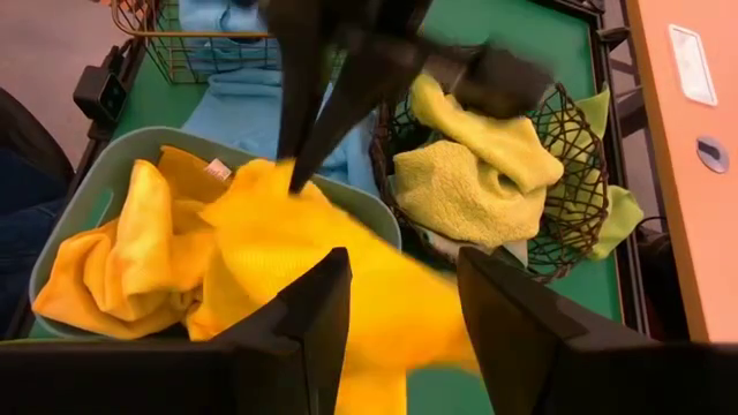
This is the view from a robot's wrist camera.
Input: In this picture, the yellow towel @ 196,257 is left of the gripper or right?
Output: left
Input: Camera-to-yellow towel @ 196,257 range?
Output: Its depth is about 32.4 centimetres.
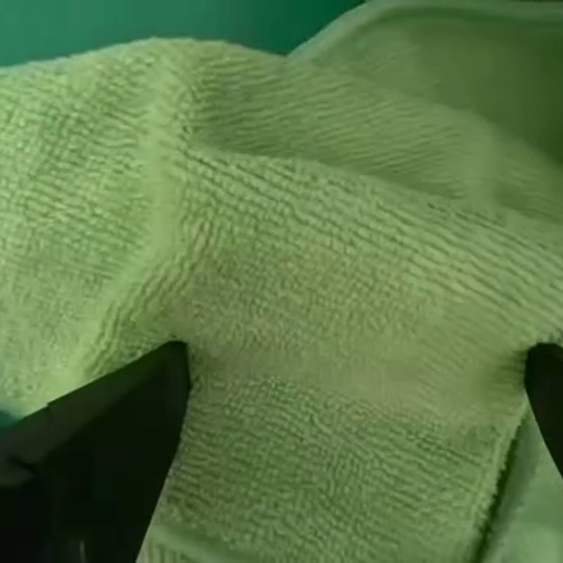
Input: In this picture, the green towel @ 465,186 is left of the gripper or right?
Output: right
Input: Camera-to-green towel @ 465,186 range?
Output: Its depth is about 11.5 centimetres.
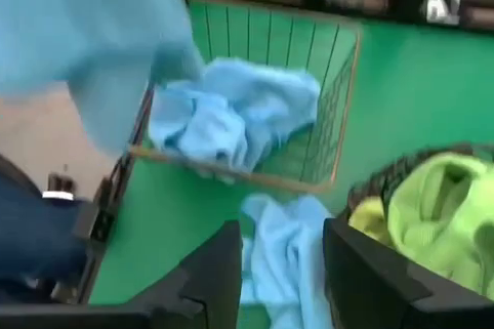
Input: In this picture, the blue towel @ 227,116 is left of the gripper or right?
Output: left
Input: Camera-to-blue towel @ 227,116 range?
Output: Its depth is about 38.2 centimetres.
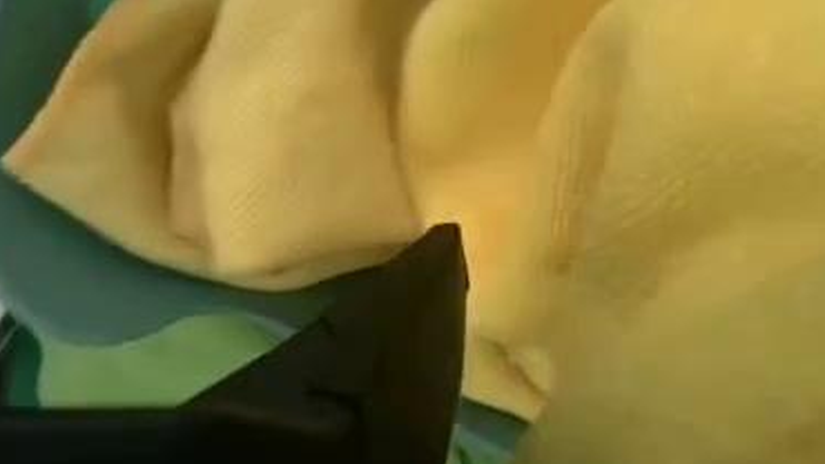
Input: In this picture, the green cloth @ 130,380 is left of the gripper or right?
Output: left
Input: Camera-to-green cloth @ 130,380 range?
Output: Its depth is about 25.0 centimetres.
